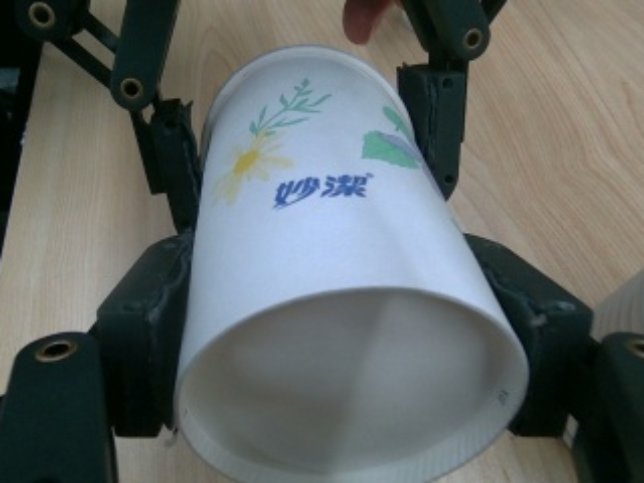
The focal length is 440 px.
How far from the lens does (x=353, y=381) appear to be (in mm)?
68

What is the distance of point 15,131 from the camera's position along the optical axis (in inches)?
13.01

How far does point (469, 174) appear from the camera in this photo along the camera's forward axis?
228 millimetres

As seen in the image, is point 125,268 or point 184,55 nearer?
point 125,268

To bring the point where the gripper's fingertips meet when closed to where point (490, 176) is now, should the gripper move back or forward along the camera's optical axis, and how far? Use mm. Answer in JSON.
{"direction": "forward", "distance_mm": 114}

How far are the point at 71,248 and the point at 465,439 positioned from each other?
0.701ft

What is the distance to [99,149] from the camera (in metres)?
0.25

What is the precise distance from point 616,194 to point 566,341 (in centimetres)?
18.4

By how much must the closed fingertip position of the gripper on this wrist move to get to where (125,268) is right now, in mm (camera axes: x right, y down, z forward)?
(-97, 7, 97)

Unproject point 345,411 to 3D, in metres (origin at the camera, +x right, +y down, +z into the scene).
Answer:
(0.004, 0.028, 0.071)

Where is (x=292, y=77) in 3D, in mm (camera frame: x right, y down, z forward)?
(-7, -36, 96)

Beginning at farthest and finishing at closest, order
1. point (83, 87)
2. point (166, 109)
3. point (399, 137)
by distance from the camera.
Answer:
point (83, 87) > point (166, 109) > point (399, 137)

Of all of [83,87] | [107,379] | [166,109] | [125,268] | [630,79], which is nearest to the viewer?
[107,379]

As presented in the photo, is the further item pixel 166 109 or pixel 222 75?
pixel 222 75

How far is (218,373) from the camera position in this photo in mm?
65

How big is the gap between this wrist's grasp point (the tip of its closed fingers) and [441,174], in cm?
4.7

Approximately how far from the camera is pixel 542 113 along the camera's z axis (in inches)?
9.71

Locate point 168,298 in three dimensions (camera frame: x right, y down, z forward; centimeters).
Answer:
(-2.5, 0.9, 6.9)

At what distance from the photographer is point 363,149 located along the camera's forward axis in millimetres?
78

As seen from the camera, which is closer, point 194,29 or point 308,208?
point 308,208

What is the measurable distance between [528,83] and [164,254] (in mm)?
250

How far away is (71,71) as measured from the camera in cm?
29.5

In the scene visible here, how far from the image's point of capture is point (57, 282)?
20.9cm

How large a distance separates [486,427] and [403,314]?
0.03 metres

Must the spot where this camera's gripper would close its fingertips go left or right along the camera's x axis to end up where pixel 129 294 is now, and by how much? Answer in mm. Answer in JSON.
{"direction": "left", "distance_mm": 30}

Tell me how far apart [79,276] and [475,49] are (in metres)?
0.20

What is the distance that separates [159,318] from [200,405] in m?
0.01
